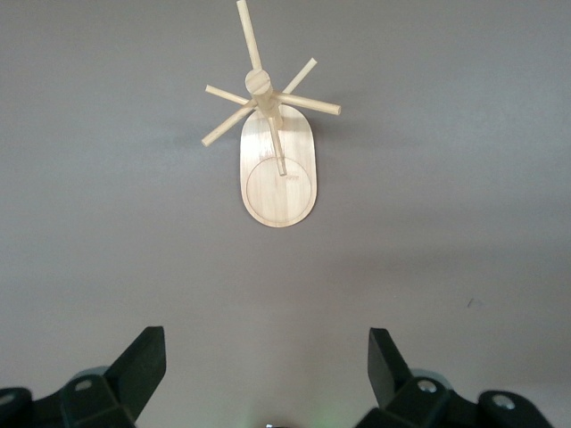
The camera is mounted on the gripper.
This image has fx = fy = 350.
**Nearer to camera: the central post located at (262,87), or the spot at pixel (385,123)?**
central post located at (262,87)

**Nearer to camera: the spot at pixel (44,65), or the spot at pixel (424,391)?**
spot at pixel (424,391)

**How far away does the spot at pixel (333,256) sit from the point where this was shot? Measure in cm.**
65.2

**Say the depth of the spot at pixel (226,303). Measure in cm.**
66.8

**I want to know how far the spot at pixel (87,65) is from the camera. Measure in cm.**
61.5

